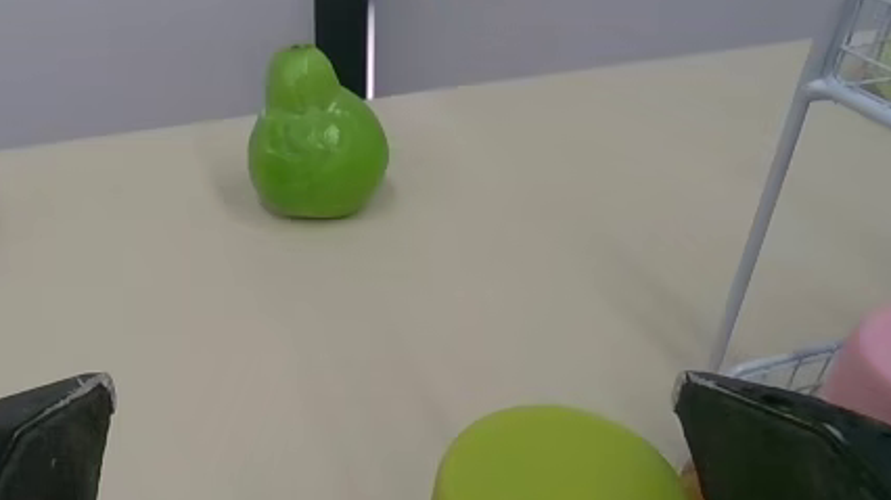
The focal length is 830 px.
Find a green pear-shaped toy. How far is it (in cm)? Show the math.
Pixel: (316, 143)
Edge pixels: (317, 47), (317, 218)
Size in the image = 218 - 47 = 171 px
Actual size ≈ 8.6 cm
Depth = focal length × actual size / size in the image = 830 × 8.6 / 171 = 41.7 cm
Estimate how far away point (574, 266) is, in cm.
39.6
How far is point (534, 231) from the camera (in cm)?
42.5
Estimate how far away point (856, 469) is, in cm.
6.9
